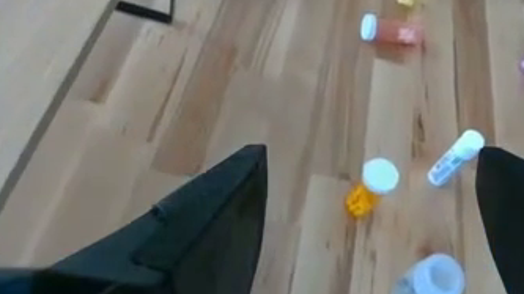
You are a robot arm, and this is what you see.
If the white bottle at (463, 151) is tapped gently on its left side as the camera sees it, so it shifts a bit, are the orange bottle at (380, 181) and the white bottle at (463, 151) closer together or further apart afterwards?
further apart
Does moving the white bottle at (463, 151) to the image centre require increasing its x-coordinate?
no
